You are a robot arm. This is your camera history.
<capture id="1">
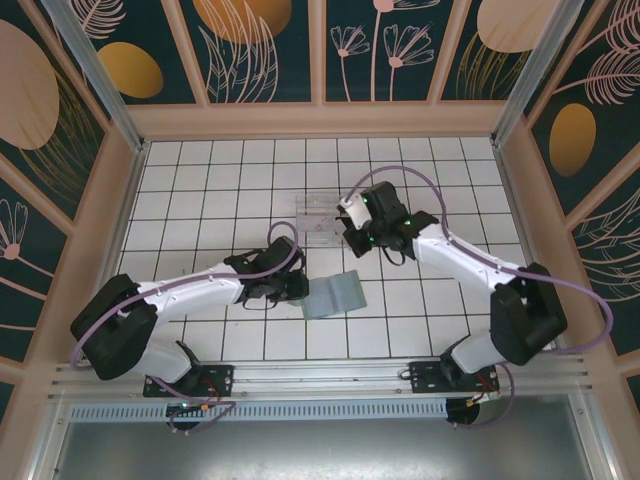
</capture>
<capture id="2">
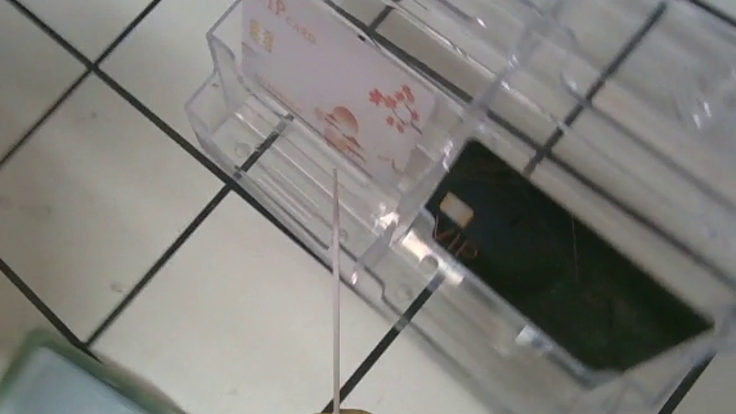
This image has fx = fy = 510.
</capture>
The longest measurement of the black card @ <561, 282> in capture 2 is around 81 mm.
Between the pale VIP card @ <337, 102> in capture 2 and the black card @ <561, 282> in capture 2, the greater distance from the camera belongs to the pale VIP card.
